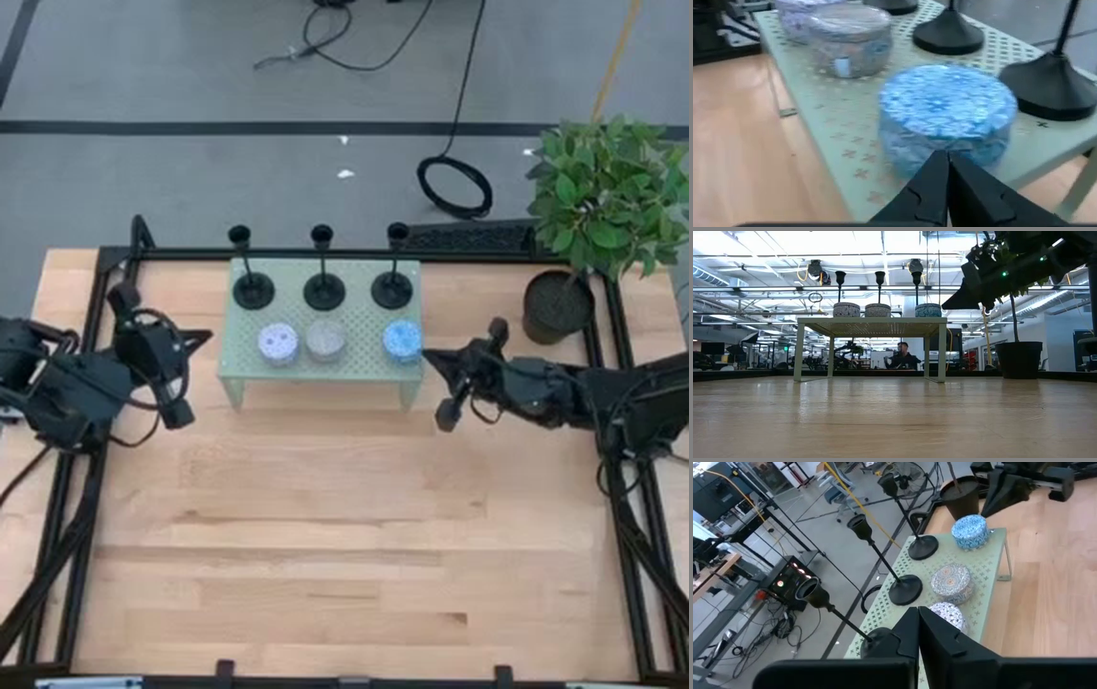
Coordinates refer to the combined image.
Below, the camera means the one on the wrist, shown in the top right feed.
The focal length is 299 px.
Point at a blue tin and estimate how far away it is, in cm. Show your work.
Position in the image: (947, 117)
Edges: (880, 123), (1017, 115)
Apparent size = sqrt((1017 - 880)^2 + (123 - 115)^2) = 137 px
True size ≈ 5.6 cm
Depth = focal length * true size / apparent size = 299 * 5.6 / 137 = 12.2 cm
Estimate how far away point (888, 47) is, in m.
0.215
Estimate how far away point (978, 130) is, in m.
0.111
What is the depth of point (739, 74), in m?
0.483
